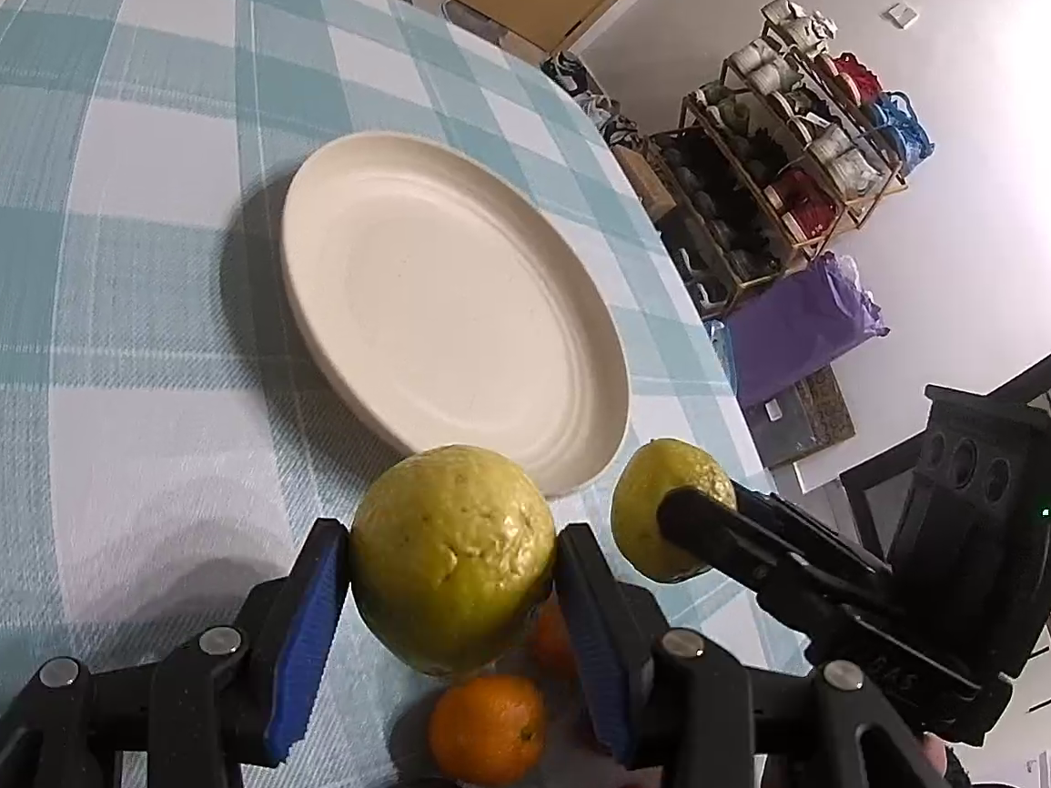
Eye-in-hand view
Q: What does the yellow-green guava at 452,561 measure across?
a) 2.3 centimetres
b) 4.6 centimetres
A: b
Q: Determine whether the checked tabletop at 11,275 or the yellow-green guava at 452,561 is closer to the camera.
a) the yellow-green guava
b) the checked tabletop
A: a
